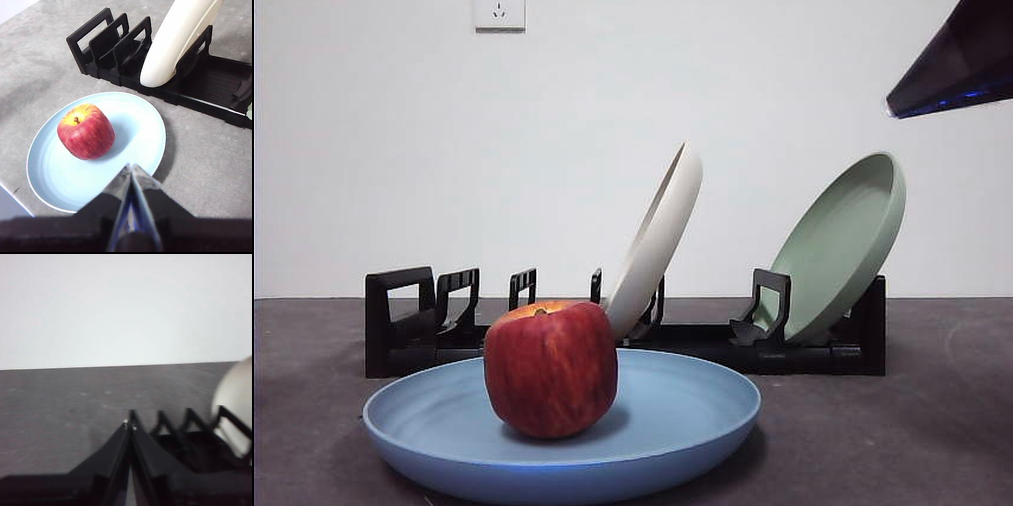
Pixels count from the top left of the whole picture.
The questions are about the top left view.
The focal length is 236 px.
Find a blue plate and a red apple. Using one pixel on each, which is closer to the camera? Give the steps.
Blue plate: pixel (133, 131), depth ≈ 35.5 cm
Red apple: pixel (85, 131), depth ≈ 29.2 cm
Depths: 29.2 < 35.5
Answer: red apple
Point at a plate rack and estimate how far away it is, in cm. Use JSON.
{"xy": [116, 48], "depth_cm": 38.6}
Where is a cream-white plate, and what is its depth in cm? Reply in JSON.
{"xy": [180, 37], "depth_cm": 26.4}
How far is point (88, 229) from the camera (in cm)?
5.4
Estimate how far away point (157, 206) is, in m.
0.086
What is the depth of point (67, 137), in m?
0.296
